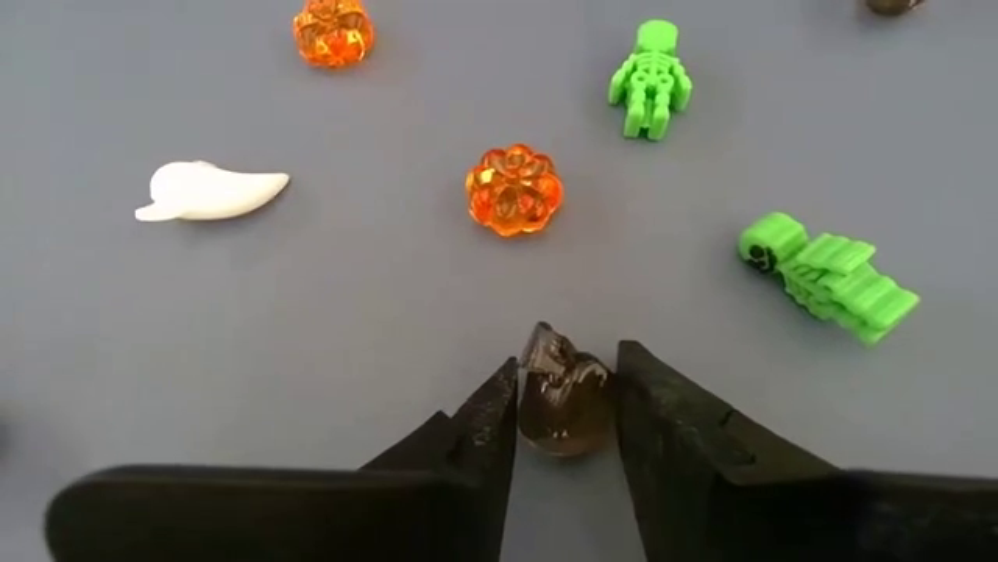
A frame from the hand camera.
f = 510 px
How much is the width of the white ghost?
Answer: 1.5 cm
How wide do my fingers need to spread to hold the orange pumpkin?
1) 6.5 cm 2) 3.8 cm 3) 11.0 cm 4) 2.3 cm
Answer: 4
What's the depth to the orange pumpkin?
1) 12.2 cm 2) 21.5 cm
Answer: 1
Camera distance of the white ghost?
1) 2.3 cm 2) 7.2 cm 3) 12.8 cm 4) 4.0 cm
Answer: 3
